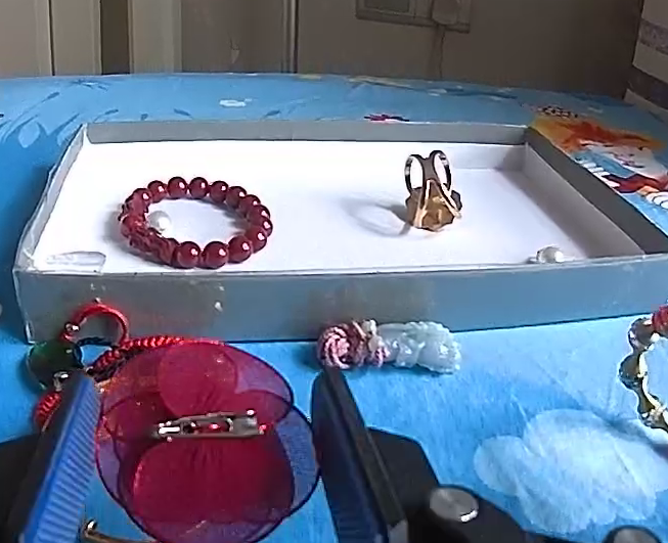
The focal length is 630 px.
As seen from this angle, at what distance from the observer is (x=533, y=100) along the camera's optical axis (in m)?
0.622

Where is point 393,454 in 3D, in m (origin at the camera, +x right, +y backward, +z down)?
(0.010, -0.092, 0.027)

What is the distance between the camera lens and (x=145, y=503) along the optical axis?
4.09 inches

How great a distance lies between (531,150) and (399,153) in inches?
3.65

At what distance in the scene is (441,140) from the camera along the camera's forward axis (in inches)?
15.71

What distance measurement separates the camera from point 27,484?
75 millimetres

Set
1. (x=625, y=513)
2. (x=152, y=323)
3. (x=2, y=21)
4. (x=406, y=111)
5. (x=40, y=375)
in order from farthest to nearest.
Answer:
(x=2, y=21) → (x=406, y=111) → (x=152, y=323) → (x=40, y=375) → (x=625, y=513)

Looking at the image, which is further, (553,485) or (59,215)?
(59,215)

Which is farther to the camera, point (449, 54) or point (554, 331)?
point (449, 54)

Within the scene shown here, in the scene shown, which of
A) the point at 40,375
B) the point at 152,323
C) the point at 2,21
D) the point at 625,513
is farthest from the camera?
the point at 2,21

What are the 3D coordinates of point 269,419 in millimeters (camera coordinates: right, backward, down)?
(-11, -110, 26)

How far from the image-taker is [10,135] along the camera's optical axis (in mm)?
404

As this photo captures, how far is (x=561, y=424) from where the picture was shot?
8.52 inches

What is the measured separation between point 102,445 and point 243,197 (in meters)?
0.225

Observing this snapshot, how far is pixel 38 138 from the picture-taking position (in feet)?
1.337

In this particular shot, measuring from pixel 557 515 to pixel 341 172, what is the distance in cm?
24.8

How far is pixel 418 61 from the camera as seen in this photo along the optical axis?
0.922 m

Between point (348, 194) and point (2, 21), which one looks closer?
point (348, 194)

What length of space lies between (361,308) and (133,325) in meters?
0.085

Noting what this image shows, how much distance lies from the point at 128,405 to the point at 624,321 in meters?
0.242

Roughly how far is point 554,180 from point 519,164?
1.56 inches

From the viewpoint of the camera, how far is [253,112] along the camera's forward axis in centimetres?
48.9

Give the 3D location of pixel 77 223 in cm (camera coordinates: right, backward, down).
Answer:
(-12.3, -28.6, -2.3)
